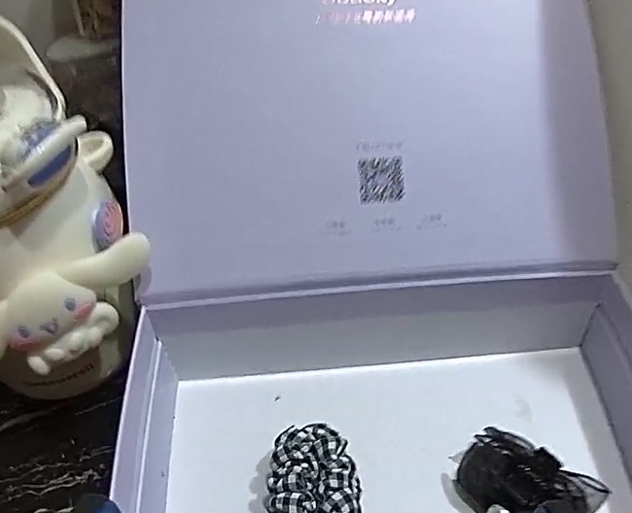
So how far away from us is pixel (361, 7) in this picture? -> 259 mm
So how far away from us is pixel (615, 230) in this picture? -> 258 mm
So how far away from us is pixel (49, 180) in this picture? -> 218 mm
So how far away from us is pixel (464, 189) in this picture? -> 258 mm
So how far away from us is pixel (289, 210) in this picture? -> 258 mm
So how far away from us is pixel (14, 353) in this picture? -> 232 mm
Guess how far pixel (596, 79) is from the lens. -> 258 mm
